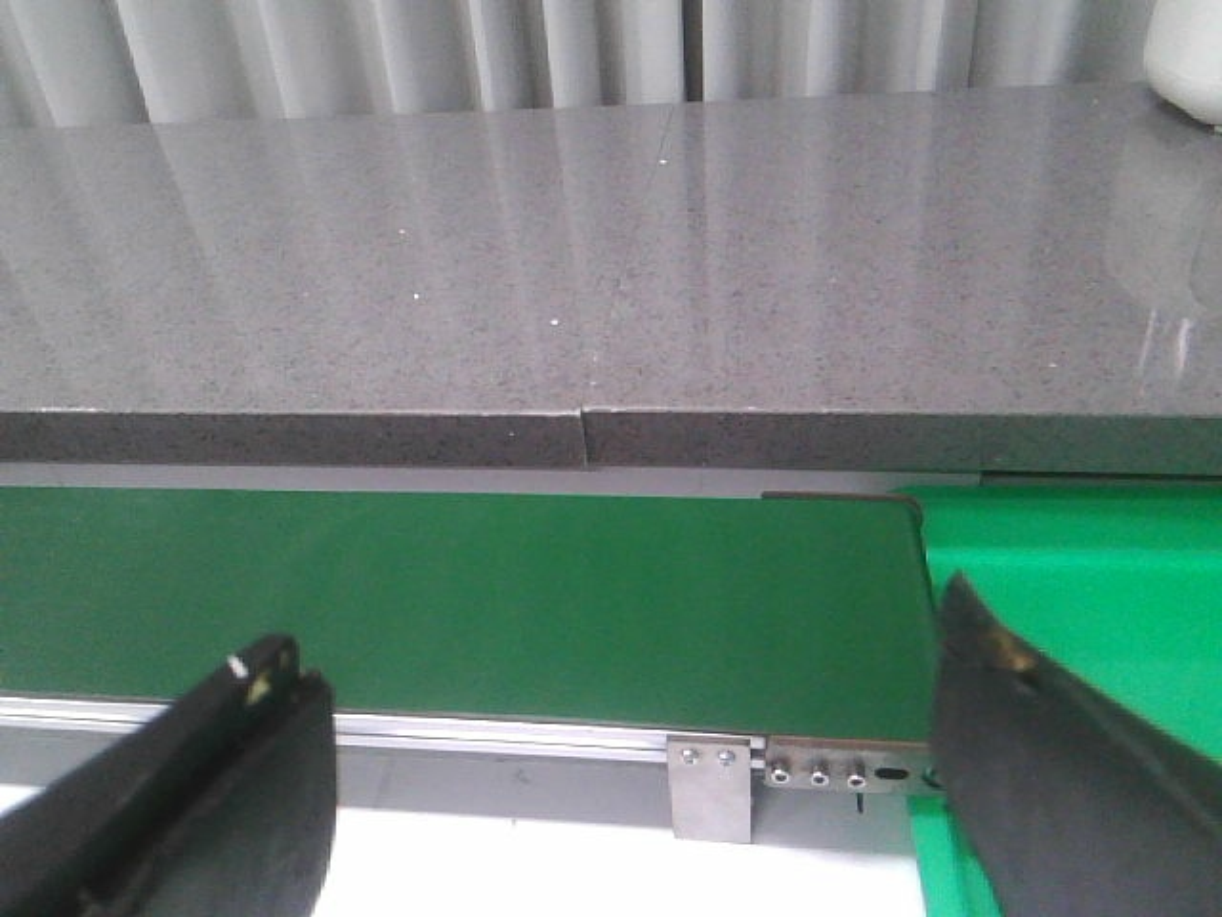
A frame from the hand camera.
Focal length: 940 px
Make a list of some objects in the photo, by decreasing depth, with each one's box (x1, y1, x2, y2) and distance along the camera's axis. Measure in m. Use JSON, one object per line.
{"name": "white cylindrical container", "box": [1144, 0, 1222, 126], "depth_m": 0.804}
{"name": "green panel", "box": [911, 485, 1222, 917], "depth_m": 0.515}
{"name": "green panel", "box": [0, 489, 934, 739], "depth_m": 0.426}

